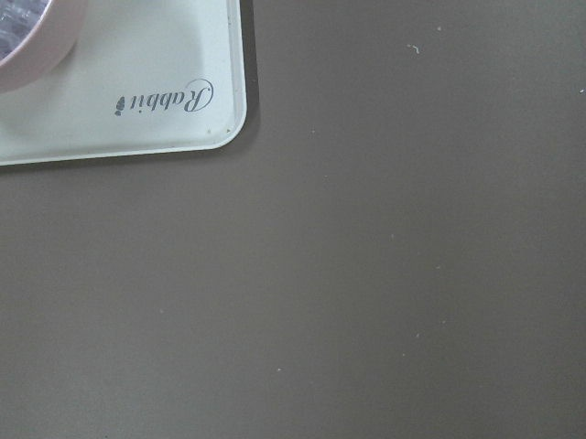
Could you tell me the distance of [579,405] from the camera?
36.1 centimetres

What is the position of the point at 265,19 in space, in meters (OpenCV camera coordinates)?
(-0.025, -0.176, 0.371)

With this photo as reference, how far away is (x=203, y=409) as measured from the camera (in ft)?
1.226

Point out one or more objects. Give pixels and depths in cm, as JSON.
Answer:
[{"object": "white tray", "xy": [137, 91], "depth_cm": 36.7}]

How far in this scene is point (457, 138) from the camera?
0.364 meters

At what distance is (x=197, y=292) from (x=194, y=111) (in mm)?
157

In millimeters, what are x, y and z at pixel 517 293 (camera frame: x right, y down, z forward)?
(191, 61, 362)

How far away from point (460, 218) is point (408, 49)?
0.151m

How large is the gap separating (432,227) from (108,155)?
0.933 ft

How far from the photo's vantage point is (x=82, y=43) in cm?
37.0

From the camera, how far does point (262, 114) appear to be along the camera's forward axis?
0.371 m

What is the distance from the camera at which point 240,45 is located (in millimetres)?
366

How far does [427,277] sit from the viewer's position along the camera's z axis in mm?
365

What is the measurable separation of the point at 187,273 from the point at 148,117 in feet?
0.457

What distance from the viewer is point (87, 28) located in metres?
0.371
